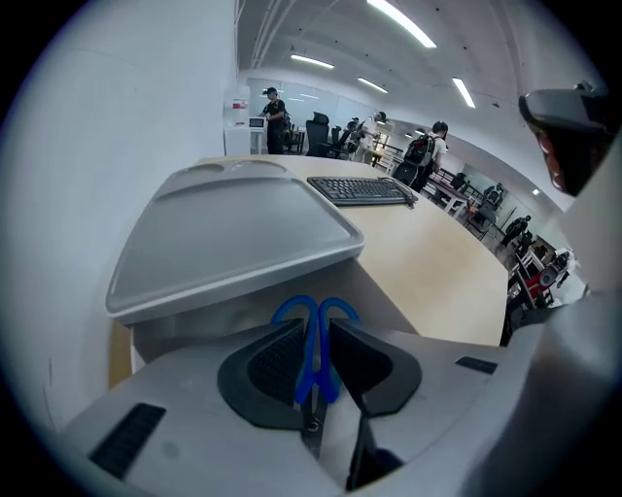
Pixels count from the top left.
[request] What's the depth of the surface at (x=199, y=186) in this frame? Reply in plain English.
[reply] Approximately 5.7 inches.
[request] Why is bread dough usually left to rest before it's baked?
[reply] So the yeast can make it rise
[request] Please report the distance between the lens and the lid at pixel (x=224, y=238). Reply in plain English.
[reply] 3.8 inches from the camera.
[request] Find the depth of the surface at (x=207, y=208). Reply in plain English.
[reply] 4.7 inches.
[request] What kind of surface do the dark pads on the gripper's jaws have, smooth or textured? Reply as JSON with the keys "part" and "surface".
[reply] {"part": "gripper pads", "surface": "textured"}
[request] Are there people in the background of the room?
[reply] Yes, several people
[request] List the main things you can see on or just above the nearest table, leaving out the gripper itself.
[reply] Grey plastic tray or lid, black keyboard, blue-handled scissors
